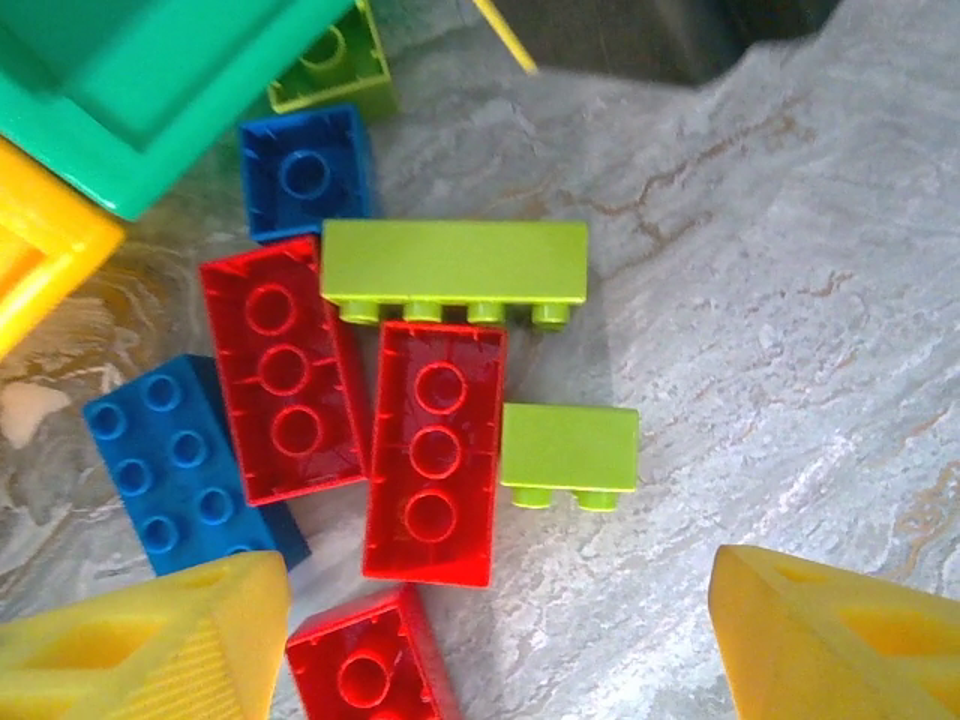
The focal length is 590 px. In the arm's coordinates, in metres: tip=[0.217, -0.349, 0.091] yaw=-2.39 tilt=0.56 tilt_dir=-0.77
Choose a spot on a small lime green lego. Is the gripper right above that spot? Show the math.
Small lime green lego: pixel (558, 446)
Spot straight below the gripper: (501, 525)
Offset right in the image ≈ 0.013 m
Offset up in the image ≈ 0.020 m
Image right, in the arm's axes = (cos(yaw), sin(yaw)) = (cos(-2.39), sin(-2.39)) = (-0.731, -0.683)
Image up, in the arm's axes = (-sin(yaw), cos(yaw)) = (0.683, -0.731)
Move = offset right × image right + offset up × image up = 0.013 × (-0.731, -0.683) + 0.020 × (0.683, -0.731) = (0.004, -0.023) m
Goal = tip + move = (0.217, -0.349) + (0.004, -0.023) = (0.221, -0.372) m
Distance to move = √(0.004² + (-0.023)²) = 0.023 m
Lined up (within 0.02 m)? 0.023 ≥ 0.02, so no
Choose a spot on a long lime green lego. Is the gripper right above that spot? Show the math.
Long lime green lego: pixel (422, 266)
Spot straight below the gripper: (501, 525)
Offset right in the image ≈ -0.018 m
Offset up in the image ≈ 0.062 m
Image right, in the arm's axes = (cos(yaw), sin(yaw)) = (cos(-2.39), sin(-2.39)) = (-0.731, -0.683)
Image up, in the arm's axes = (-sin(yaw), cos(yaw)) = (0.683, -0.731)
Move = offset right × image right + offset up × image up = -0.018 × (-0.731, -0.683) + 0.062 × (0.683, -0.731) = (0.056, -0.033) m
Goal = tip + move = (0.217, -0.349) + (0.056, -0.033) = (0.273, -0.382) m
Distance to move = √(0.056² + (-0.033)²) = 0.065 m
Lined up (within 0.02 m)? 0.065 ≥ 0.02, so no
